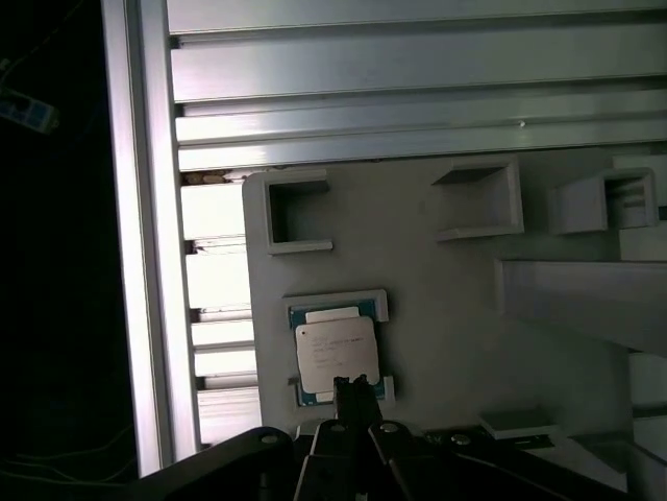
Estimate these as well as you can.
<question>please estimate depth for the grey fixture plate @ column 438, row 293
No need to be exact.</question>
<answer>24 cm</answer>
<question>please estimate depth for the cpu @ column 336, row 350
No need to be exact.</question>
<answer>22 cm</answer>
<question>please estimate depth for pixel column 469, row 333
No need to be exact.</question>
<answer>24 cm</answer>
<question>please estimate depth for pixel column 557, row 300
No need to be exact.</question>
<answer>18 cm</answer>
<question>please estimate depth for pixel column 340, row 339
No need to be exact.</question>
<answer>22 cm</answer>
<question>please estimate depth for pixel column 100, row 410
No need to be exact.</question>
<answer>106 cm</answer>
